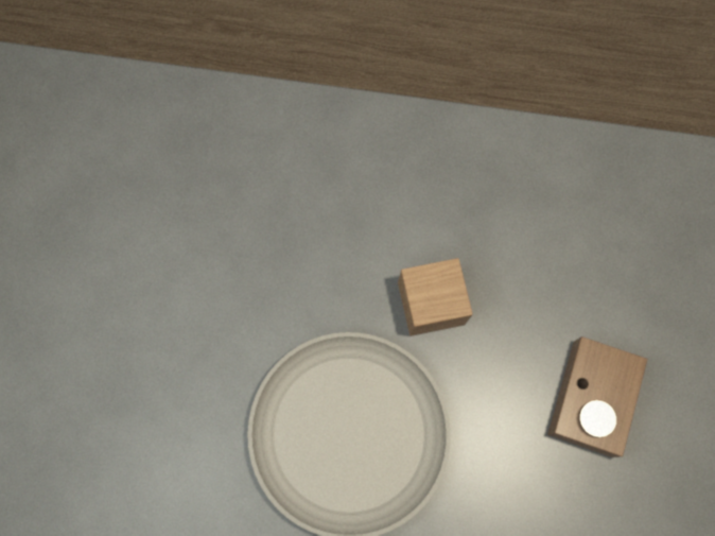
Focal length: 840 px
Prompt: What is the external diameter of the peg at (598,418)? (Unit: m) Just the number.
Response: 0.029

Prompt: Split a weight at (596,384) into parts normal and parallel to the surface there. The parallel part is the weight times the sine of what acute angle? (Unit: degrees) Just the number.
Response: 0

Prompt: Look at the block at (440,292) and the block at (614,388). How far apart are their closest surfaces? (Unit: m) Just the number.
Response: 0.097

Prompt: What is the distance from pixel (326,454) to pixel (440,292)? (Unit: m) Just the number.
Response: 0.173

